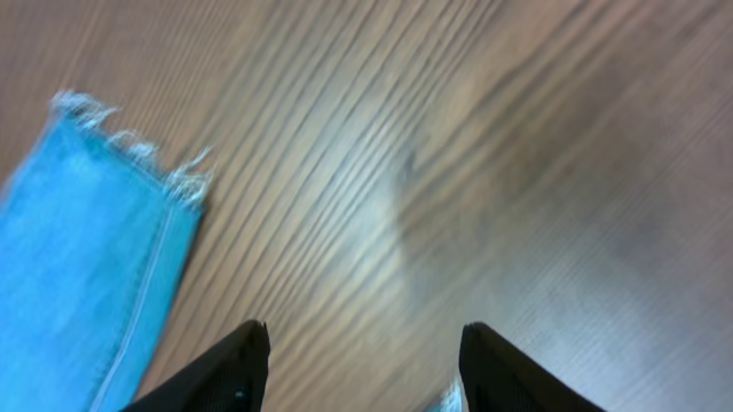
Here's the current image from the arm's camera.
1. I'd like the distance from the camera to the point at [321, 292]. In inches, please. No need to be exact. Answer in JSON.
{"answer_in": 9}
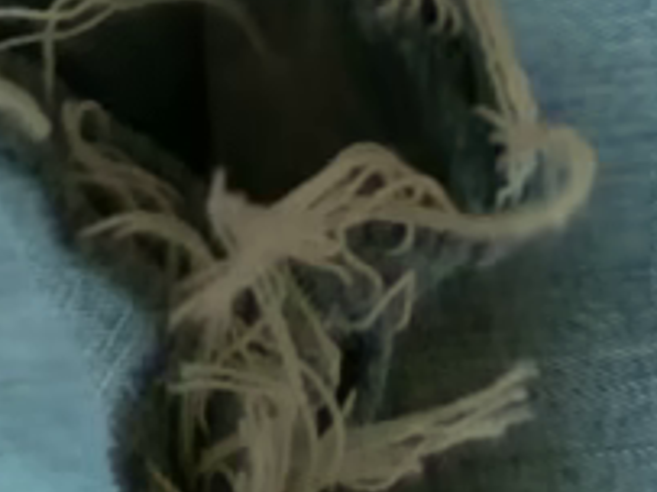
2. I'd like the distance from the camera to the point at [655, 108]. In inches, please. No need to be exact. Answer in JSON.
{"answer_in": 8}
